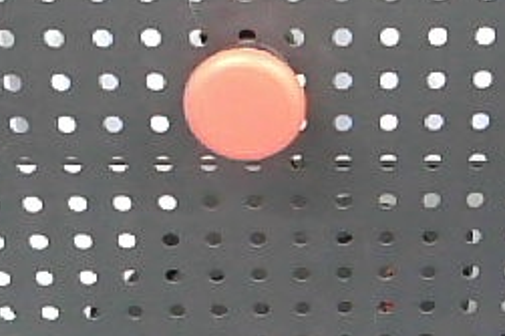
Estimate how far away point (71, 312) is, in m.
0.37
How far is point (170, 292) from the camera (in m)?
0.37
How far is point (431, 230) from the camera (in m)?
0.36
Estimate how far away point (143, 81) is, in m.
0.33
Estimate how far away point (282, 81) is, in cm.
31.0
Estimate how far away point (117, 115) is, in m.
0.34
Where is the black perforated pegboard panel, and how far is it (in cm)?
(224, 145), 31.9 cm
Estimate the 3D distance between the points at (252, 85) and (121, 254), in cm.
9.5
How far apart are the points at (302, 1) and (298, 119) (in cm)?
3.9
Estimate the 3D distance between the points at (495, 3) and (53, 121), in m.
0.15
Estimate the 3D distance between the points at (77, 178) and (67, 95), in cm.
3.1
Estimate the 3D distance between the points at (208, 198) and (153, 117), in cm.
3.6
